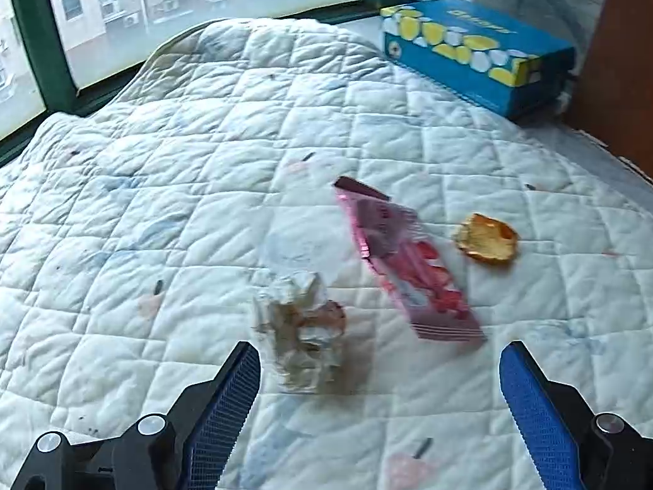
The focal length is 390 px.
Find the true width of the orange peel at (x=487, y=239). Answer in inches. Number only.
1.4
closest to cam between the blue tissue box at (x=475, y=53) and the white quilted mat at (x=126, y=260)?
white quilted mat
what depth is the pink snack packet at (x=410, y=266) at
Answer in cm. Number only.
25.6
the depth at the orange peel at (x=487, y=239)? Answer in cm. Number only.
29.2
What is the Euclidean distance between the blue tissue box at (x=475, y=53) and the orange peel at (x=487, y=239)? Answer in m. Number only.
0.236
